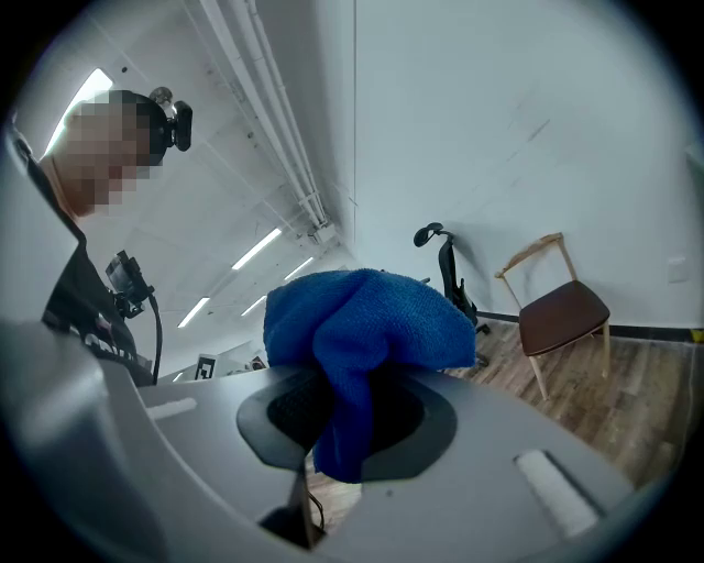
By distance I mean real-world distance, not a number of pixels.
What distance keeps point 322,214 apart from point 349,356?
3740mm

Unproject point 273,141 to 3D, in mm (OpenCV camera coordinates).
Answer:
(-816, -1401, 1336)

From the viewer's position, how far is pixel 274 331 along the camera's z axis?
0.288 ft

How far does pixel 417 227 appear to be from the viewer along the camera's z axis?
1.56 metres

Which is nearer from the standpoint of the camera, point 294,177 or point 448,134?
point 448,134

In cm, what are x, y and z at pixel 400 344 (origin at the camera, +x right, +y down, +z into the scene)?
(2.5, 3.4, 7.9)

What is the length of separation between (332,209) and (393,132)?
3.09 metres

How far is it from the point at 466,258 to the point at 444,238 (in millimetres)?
254

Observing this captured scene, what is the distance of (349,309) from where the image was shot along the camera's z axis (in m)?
0.08

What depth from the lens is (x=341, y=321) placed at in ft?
0.25

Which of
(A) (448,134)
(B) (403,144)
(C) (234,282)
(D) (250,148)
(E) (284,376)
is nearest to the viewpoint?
(E) (284,376)

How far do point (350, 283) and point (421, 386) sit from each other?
0.06m

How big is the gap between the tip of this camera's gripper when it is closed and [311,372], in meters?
0.04

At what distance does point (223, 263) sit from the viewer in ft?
10.97

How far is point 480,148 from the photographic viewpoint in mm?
558

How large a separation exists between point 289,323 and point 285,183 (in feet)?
12.08

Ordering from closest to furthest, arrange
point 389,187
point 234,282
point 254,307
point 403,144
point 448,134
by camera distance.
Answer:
point 448,134
point 403,144
point 389,187
point 234,282
point 254,307

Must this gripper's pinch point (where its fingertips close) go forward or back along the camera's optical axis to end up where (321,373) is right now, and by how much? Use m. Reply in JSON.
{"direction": "back", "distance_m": 0.029}

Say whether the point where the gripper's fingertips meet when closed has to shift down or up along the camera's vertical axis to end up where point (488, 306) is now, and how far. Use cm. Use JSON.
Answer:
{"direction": "down", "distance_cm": 21.9}

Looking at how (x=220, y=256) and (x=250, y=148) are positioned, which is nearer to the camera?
(x=250, y=148)

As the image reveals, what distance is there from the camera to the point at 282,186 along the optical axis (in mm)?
2965

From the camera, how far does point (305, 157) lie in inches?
69.84

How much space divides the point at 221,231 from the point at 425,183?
3.52 m

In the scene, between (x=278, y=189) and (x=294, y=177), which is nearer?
(x=294, y=177)

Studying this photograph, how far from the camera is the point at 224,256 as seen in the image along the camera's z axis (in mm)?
3234

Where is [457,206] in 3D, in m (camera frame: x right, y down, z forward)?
(0.700, -0.473, 0.955)

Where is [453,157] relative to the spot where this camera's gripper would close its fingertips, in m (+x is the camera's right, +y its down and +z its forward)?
(0.573, -0.718, 0.617)
